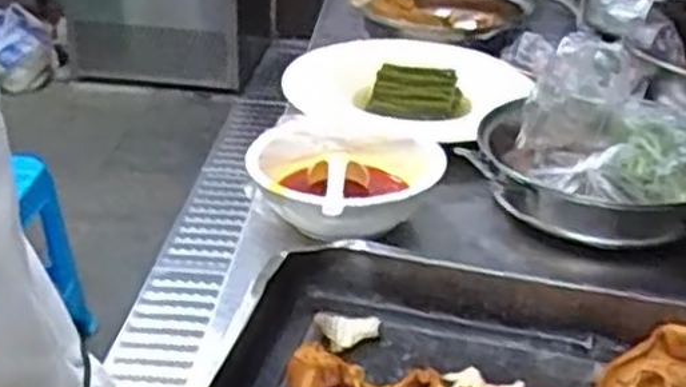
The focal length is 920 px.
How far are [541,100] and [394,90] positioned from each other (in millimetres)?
215

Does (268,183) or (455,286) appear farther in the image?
(268,183)

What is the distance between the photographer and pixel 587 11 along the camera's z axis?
1514mm

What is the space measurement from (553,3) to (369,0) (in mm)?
365

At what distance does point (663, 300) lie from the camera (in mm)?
751

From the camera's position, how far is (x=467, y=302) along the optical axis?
0.81m

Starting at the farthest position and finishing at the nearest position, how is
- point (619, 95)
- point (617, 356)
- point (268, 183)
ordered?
1. point (619, 95)
2. point (268, 183)
3. point (617, 356)

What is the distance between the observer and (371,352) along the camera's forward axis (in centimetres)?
77.3

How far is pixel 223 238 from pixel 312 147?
1.86 metres

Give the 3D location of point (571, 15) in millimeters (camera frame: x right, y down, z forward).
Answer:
(395, -307, 1583)

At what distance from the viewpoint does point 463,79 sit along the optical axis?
1.32 meters

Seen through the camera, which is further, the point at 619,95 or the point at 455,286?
the point at 619,95

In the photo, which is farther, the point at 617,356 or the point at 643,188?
the point at 643,188

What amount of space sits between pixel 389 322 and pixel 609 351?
19.3 cm

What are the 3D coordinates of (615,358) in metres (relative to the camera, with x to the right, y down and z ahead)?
(0.227, 0.137, 0.759)

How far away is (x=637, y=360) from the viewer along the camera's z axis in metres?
0.75

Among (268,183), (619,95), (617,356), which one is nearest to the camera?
(617,356)

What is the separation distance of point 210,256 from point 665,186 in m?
1.95

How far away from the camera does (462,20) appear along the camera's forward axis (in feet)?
5.26

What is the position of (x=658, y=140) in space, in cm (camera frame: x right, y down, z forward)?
(34.3, -5.7, 99.3)

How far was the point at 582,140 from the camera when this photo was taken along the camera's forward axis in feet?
3.56

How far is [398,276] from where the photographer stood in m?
0.83

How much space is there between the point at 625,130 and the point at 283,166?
38.9 cm
